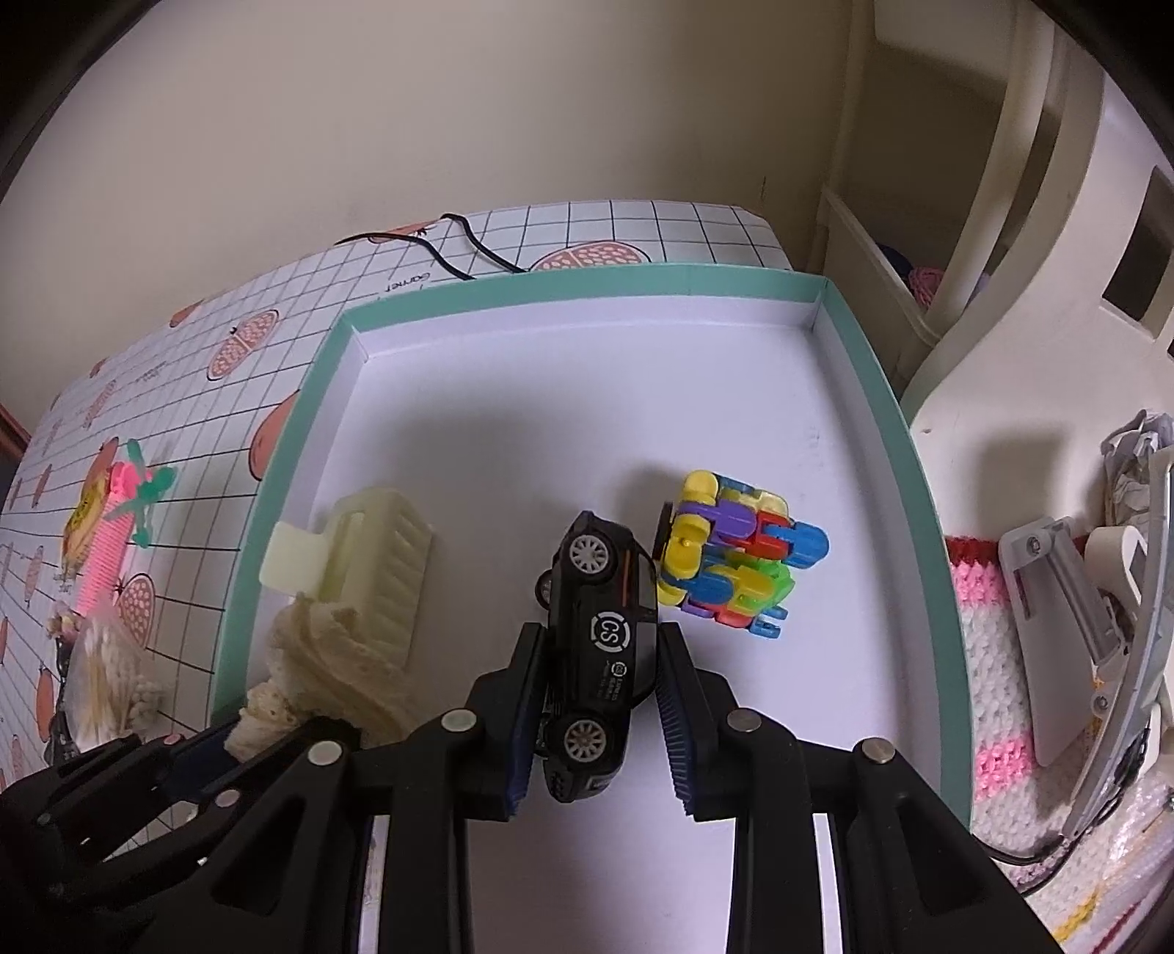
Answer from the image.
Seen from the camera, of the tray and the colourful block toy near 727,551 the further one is the tray.
